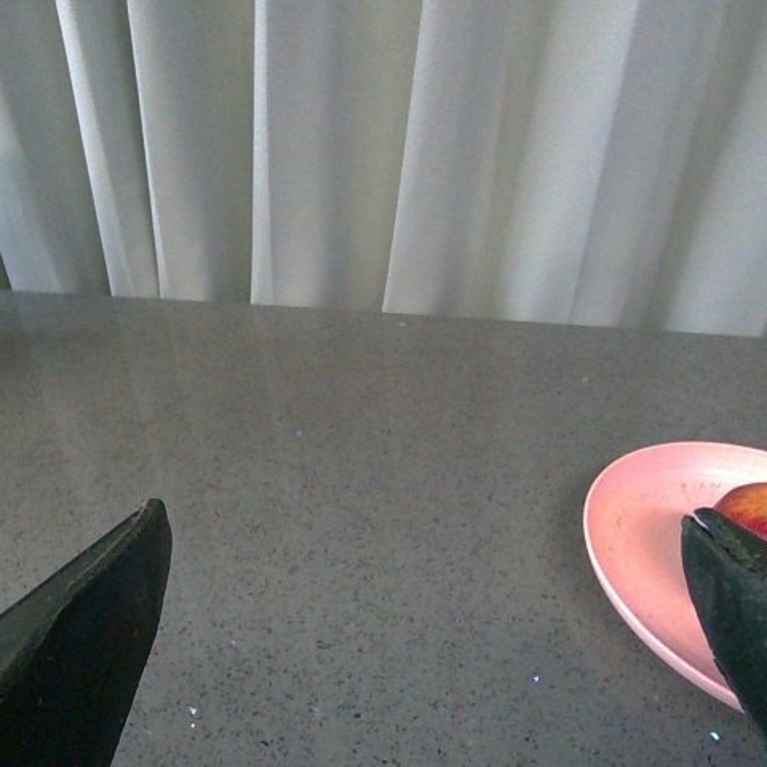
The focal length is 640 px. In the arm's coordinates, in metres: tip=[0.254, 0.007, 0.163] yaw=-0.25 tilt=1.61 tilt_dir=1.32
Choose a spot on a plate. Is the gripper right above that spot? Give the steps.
Plate: pixel (643, 545)
Where the gripper would land: below the image
Error right in the image ≈ 0.184 m
Error up in the image ≈ 0.243 m
Image right, in the arm's axes = (cos(yaw), sin(yaw)) = (cos(-0.25), sin(-0.25)) = (0.969, -0.247)
Image up, in the arm's axes = (-sin(yaw), cos(yaw)) = (0.247, 0.969)
Move = error right * image right + error up * image up = 0.184 * (0.969, -0.247) + 0.243 * (0.247, 0.969) = (0.238, 0.190) m
Target = tip + move = (0.254, 0.007) + (0.238, 0.190) = (0.492, 0.197) m
Distance to move = sqrt(0.238^2 + 0.190^2) = 0.305 m
Lined up (within 0.02 m)? 0.305 >= 0.02, so no
